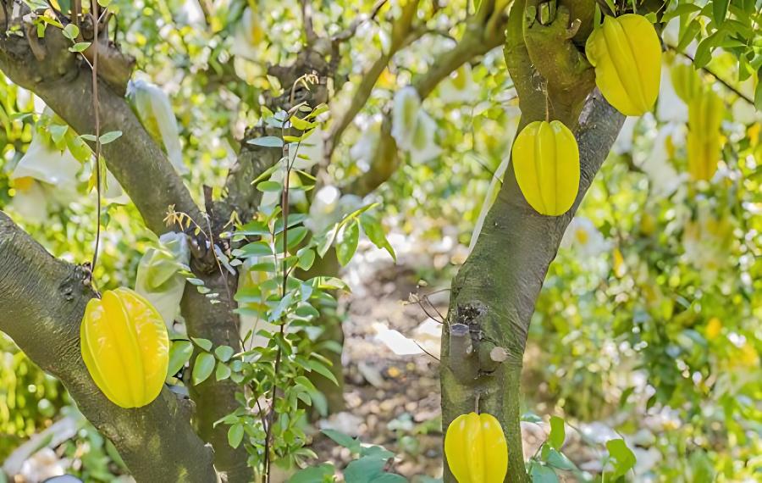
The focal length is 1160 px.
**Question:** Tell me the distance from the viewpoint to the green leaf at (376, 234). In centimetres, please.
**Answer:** 117.5 centimetres

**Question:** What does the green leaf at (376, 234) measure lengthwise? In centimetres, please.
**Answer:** 5.8 centimetres

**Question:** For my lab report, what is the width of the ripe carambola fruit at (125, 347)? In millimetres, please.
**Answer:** 76 millimetres

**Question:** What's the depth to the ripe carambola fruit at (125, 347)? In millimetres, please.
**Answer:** 986 millimetres

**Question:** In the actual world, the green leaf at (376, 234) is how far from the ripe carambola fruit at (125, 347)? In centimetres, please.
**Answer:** 30.1 centimetres

